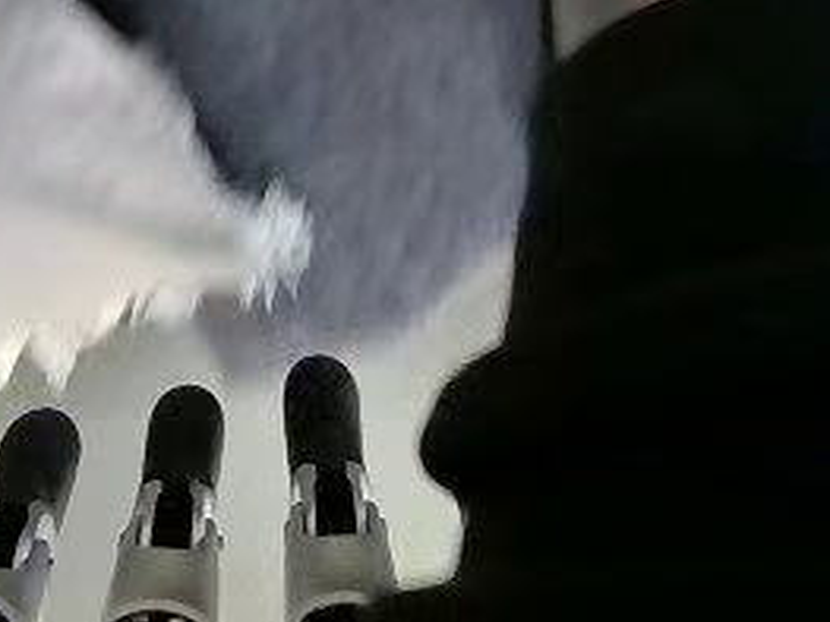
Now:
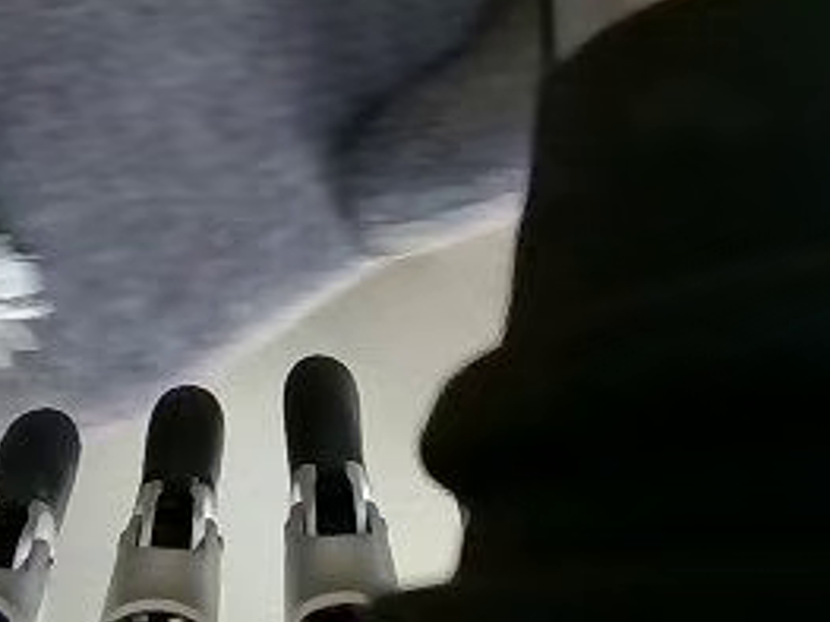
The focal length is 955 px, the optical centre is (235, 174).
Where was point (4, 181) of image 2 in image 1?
[282, 140]
